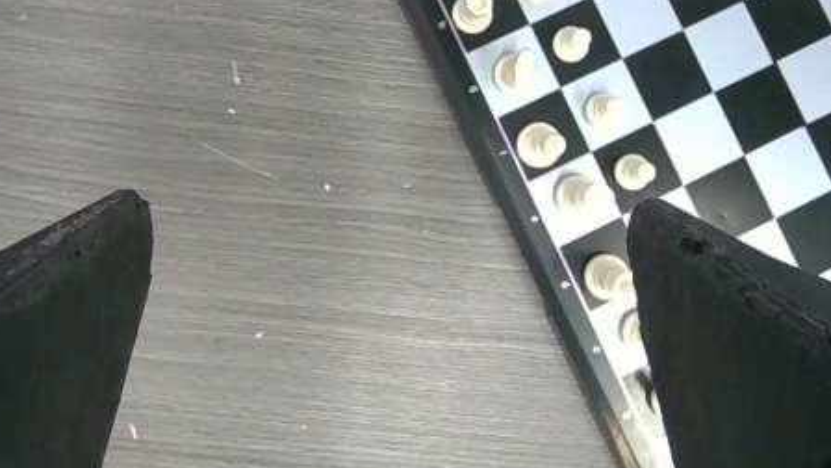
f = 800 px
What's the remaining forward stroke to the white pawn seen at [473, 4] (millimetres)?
172 mm
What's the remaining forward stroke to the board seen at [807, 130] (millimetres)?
145 mm
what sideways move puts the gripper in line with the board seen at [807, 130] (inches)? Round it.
7 in right
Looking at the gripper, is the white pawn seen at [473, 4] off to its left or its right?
right
